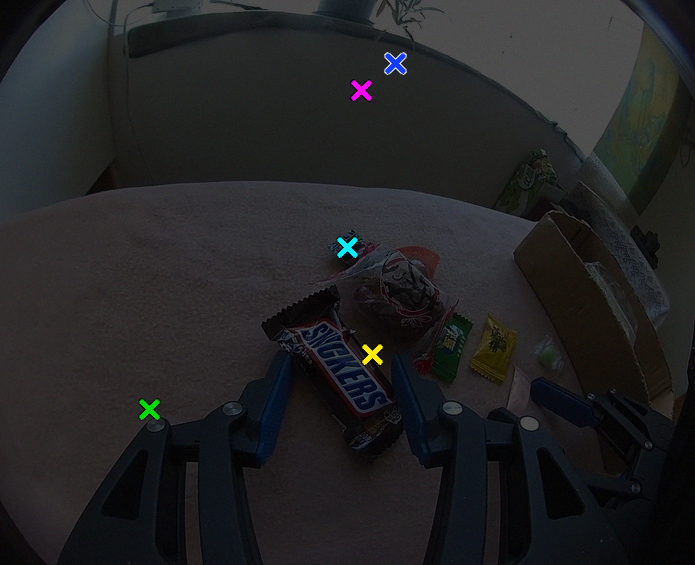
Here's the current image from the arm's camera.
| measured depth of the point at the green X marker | 3.5 inches. |
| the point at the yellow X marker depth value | 5.4 inches. |
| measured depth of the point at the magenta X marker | 18.0 inches. |
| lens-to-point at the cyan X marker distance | 6.7 inches. |
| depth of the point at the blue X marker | 16.2 inches. |
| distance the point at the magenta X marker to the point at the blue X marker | 4.0 inches. |
